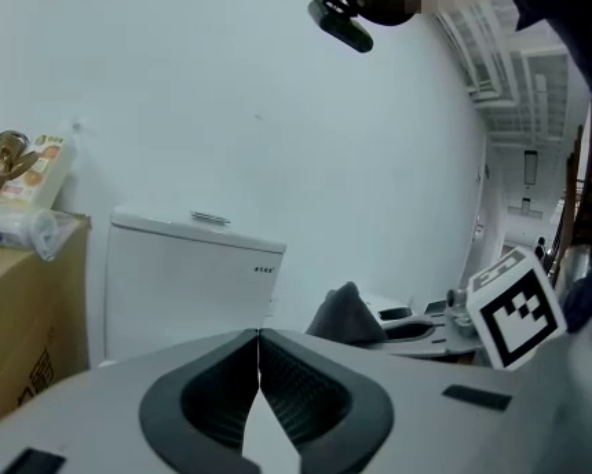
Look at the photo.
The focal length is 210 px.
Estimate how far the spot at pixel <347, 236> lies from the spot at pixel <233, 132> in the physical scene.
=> 58.7 centimeters
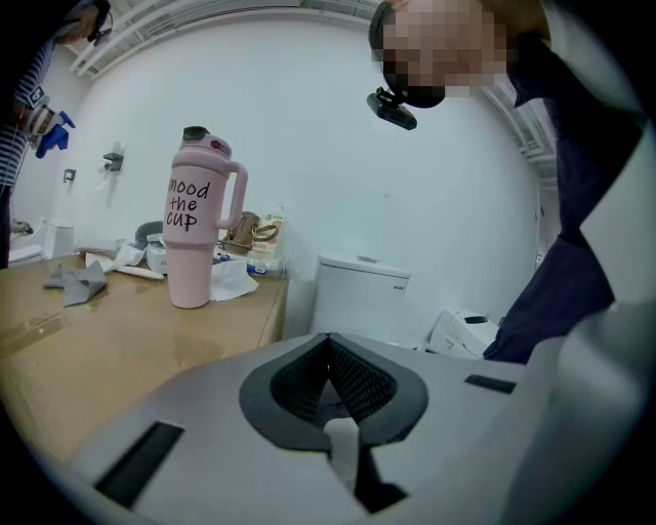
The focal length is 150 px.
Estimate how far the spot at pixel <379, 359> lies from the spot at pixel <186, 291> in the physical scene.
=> 26.1 centimeters
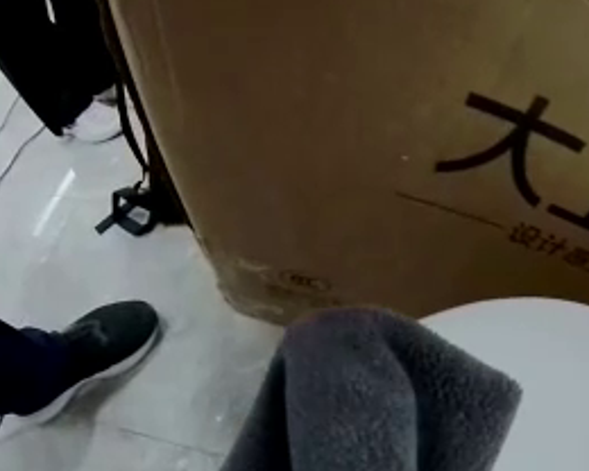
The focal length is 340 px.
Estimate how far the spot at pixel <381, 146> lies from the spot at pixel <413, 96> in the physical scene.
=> 4.2 centimeters
